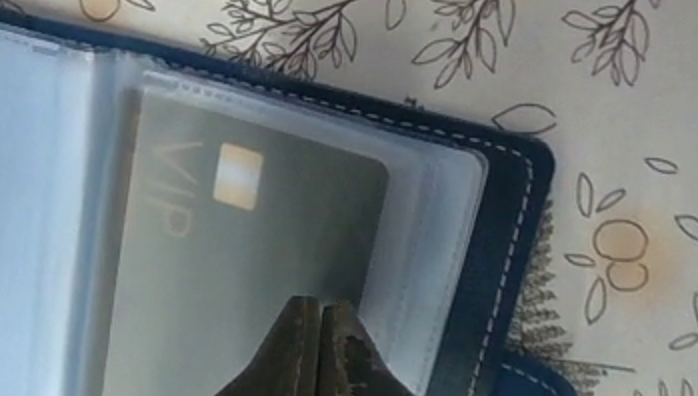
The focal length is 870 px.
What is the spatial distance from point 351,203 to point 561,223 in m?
0.037

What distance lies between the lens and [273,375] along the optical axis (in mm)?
105

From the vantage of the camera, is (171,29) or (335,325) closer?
(335,325)

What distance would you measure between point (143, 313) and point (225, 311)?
19mm

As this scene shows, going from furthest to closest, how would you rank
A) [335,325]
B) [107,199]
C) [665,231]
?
[107,199] > [665,231] > [335,325]

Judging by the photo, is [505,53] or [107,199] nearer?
[505,53]

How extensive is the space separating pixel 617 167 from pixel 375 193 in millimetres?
42

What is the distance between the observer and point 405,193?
154 millimetres

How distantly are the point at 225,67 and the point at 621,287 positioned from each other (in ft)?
0.271

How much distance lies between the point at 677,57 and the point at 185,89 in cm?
8.6

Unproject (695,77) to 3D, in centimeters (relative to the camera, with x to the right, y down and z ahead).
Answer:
(5.6, -2.0, 14.2)

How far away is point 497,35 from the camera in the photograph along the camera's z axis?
0.149 metres

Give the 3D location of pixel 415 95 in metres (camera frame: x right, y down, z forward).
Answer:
(0.012, -0.018, 0.155)

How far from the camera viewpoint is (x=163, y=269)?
0.171 metres

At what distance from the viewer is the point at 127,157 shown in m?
0.167

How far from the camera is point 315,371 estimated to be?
10.9 centimetres

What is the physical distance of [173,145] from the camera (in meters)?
0.165

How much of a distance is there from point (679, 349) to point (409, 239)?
52 millimetres

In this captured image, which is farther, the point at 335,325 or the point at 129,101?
the point at 129,101

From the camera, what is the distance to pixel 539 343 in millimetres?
161

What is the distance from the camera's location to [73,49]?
0.161m

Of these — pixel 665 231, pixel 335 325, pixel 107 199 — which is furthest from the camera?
pixel 107 199

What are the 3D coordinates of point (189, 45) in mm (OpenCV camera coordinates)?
(-30, -29, 164)
